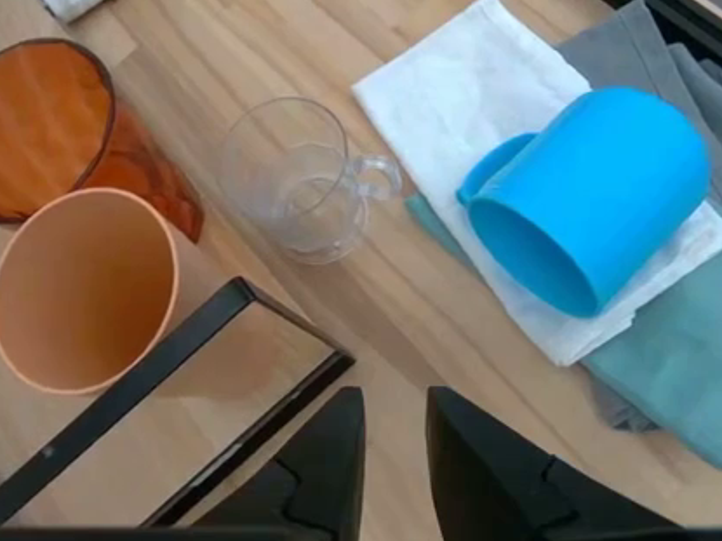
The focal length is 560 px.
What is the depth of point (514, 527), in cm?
6.8
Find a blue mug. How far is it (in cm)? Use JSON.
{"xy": [580, 195], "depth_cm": 24.8}
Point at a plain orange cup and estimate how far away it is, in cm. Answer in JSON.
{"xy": [103, 275], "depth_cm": 24.4}
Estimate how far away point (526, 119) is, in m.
0.343
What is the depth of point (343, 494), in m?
0.067
